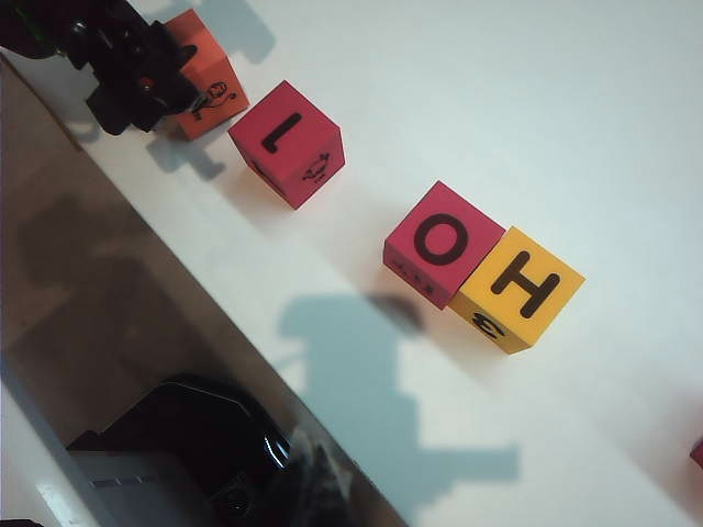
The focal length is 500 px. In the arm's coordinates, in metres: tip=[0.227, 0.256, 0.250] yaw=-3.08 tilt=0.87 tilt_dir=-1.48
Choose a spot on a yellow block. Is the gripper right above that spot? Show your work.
Yellow block: at (521, 284)
Spot straight below the gripper: (356, 436)
Offset right in the image ≈ 0.091 m
Offset up in the image ≈ 0.083 m
Image right, in the arm's axes = (cos(yaw), sin(yaw)) = (cos(-3.08), sin(-3.08)) = (-0.998, -0.062)
Image up, in the arm's axes = (-sin(yaw), cos(yaw)) = (0.062, -0.998)
Move = offset right · image right + offset up · image up = 0.091 · (-0.998, -0.062) + 0.083 · (0.062, -0.998) = (-0.086, -0.088) m
New position = tip + move = (0.227, 0.256) + (-0.086, -0.088) = (0.141, 0.168) m
Length of the move = √((-0.086)² + (-0.088)²) = 0.123 m
Lined up (within 0.02 m)? 0.123 ≥ 0.02, so no
